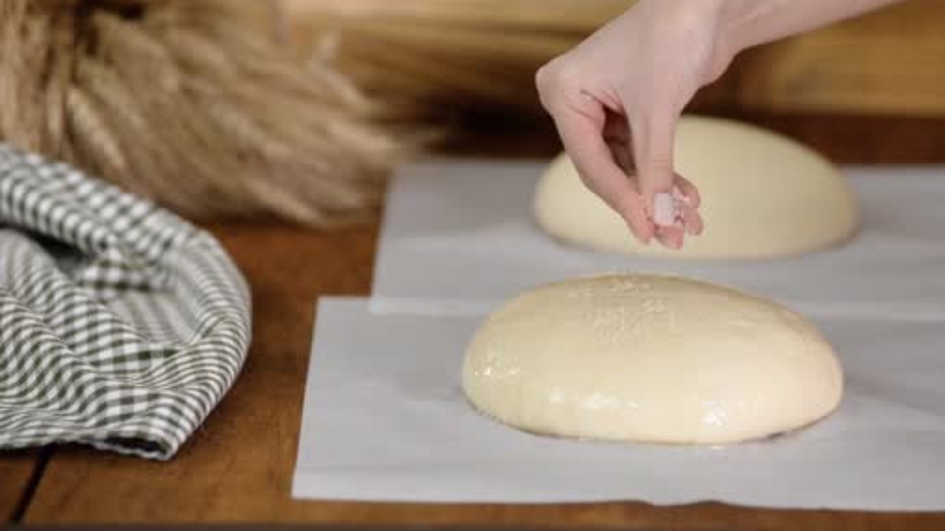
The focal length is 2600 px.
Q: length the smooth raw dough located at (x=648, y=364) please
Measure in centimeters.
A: Probably 20.0 cm.
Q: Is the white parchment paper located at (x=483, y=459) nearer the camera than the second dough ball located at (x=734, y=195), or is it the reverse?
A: The white parchment paper is closer to the camera.
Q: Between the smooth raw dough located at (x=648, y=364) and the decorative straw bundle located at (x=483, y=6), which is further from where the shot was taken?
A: That would be the decorative straw bundle.
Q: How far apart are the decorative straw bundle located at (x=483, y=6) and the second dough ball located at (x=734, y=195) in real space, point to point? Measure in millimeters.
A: Looks like 317 mm.
